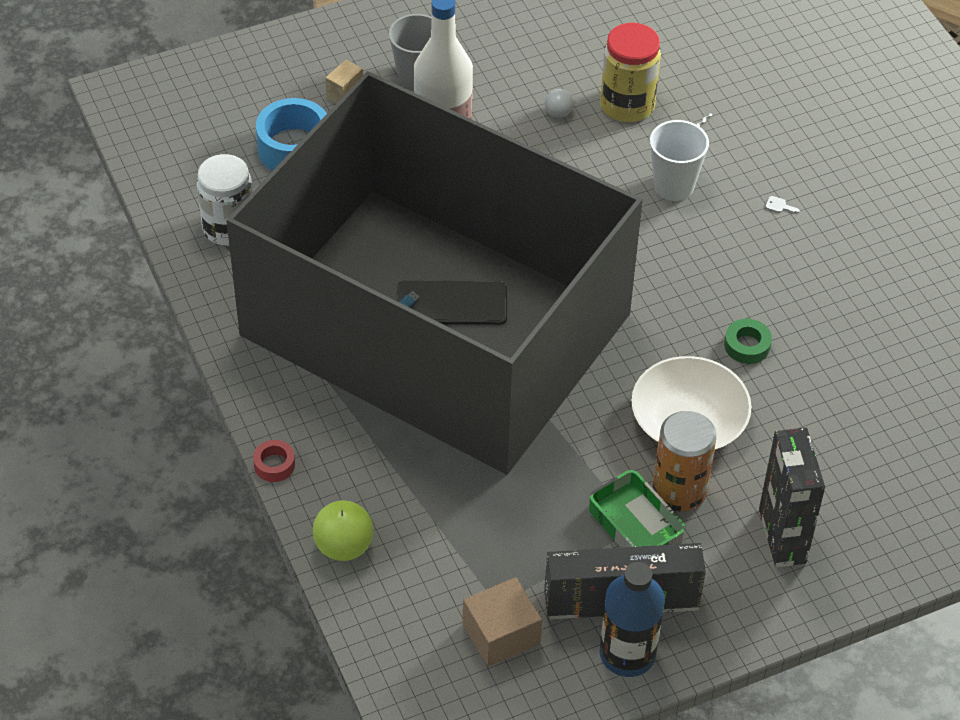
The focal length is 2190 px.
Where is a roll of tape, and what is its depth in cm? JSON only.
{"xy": [274, 450], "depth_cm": 265.7}
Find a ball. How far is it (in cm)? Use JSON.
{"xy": [559, 103], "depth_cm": 299.3}
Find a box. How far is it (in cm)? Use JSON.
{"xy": [598, 568], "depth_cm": 247.0}
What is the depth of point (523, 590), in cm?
248.6
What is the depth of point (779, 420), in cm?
270.8
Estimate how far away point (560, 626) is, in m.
2.521
